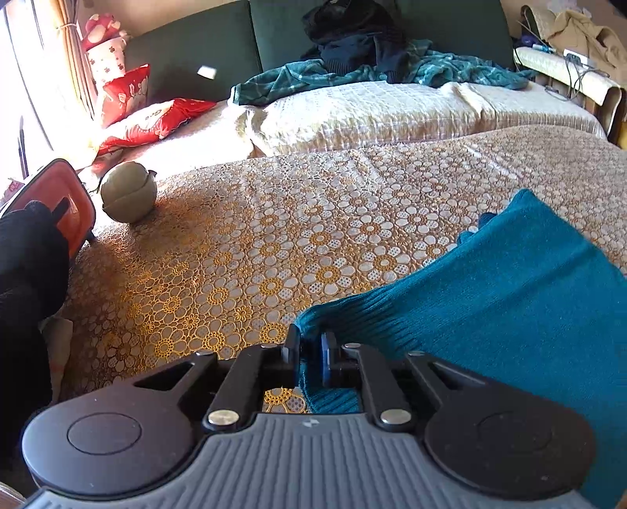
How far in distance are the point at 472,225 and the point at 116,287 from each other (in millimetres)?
385

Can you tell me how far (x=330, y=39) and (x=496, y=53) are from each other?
835 mm

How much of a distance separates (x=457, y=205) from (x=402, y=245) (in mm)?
88

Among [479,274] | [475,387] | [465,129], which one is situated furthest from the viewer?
[465,129]

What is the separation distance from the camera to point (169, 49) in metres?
0.923

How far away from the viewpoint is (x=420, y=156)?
1.164 feet

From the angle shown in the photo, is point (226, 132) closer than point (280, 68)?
Yes

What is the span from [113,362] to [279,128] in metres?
0.634

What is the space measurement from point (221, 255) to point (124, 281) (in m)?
0.128

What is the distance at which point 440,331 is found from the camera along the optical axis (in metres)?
0.147

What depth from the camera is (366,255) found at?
0.821 ft

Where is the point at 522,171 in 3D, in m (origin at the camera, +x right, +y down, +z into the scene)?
(0.281, -0.117, 0.300)

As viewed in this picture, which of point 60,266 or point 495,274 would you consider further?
point 60,266

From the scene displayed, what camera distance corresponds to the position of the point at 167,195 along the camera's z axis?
1.338ft

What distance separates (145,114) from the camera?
0.748 meters

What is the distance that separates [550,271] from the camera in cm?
14.2

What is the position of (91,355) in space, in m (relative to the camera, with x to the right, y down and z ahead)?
(-0.218, 0.094, 0.221)

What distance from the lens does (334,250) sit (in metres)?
0.261

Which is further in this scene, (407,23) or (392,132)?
(407,23)

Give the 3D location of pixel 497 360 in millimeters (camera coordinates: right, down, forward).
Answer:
(98, 53, 125)

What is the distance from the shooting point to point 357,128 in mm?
654

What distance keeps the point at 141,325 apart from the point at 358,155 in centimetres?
33.3

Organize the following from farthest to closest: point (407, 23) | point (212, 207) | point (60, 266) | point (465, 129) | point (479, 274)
point (407, 23), point (465, 129), point (212, 207), point (60, 266), point (479, 274)
